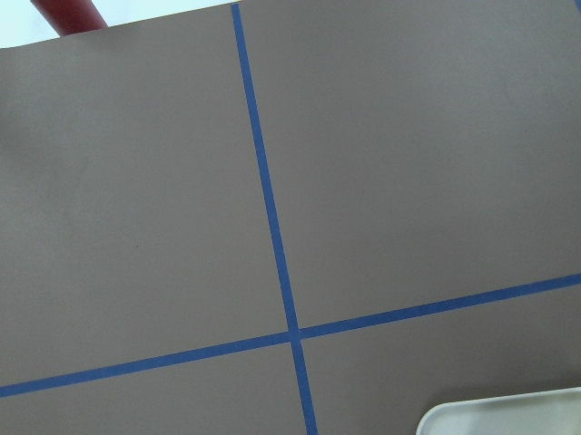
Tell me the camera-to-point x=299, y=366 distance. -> Point x=299, y=366 sits about 15.8in away.
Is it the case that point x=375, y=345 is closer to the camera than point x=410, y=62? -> yes
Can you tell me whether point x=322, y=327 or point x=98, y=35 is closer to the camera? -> point x=322, y=327
